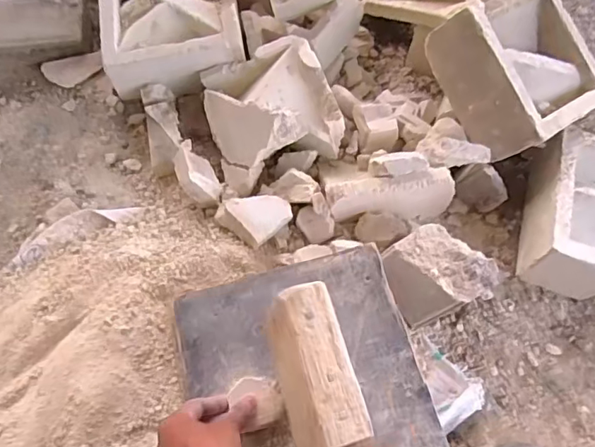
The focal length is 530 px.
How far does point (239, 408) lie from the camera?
520 mm

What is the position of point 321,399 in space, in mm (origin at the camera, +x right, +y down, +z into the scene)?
(20, 147, 447)

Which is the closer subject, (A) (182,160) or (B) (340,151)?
(A) (182,160)

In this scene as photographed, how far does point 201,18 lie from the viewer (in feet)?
2.526

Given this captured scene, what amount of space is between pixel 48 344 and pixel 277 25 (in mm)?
550

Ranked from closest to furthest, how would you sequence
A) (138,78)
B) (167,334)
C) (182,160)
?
(167,334) → (182,160) → (138,78)

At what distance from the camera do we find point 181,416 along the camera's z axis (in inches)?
19.26

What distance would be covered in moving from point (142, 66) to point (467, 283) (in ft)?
1.728

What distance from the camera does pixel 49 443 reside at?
531 millimetres

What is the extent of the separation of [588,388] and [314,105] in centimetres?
50.7

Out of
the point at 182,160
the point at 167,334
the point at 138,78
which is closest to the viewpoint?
the point at 167,334

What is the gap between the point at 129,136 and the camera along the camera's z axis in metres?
0.797

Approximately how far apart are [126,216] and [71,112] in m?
0.214

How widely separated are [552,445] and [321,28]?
2.085 feet

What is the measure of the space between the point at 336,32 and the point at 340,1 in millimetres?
45

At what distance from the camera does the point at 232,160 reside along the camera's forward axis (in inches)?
29.04

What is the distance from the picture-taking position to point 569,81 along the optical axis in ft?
2.426

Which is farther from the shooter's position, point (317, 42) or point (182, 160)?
point (317, 42)

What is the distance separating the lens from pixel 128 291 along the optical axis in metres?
0.612

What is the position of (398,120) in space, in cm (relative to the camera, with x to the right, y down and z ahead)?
(14.9, -15.2, 79.0)

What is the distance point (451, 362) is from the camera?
2.183ft

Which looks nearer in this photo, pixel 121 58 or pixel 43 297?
pixel 43 297

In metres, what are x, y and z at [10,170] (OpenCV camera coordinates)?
(-0.405, -0.074, 0.753)
